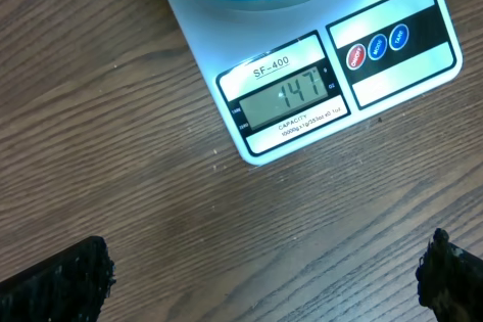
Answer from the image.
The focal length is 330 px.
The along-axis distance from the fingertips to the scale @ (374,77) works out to 13.1 cm.
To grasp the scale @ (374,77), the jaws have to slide right.
